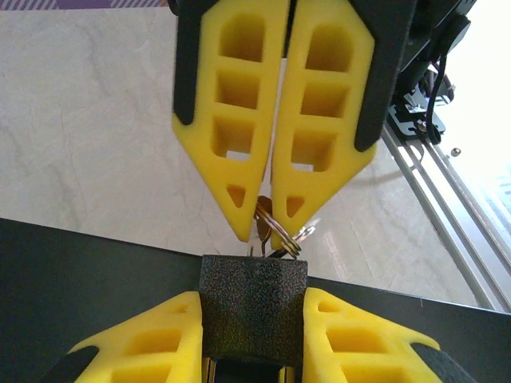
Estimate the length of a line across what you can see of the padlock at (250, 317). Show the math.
Actual size ≈ 2.6 cm
Opposite edges: (248, 359), (254, 257)
Apparent size = √((254 − 248)² + (359 − 257)²) = 102 px
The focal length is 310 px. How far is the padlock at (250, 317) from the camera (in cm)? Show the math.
Distance = focal length × actual size ÷ apparent size = 310 × 2.6 ÷ 102 = 7.9 cm
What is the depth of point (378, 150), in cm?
39.5
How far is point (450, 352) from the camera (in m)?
0.107
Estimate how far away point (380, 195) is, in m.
0.358
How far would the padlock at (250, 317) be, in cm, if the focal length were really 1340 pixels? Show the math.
Distance = focal length × actual size ÷ apparent size = 1340 × 2.6 ÷ 102 = 34.2 cm
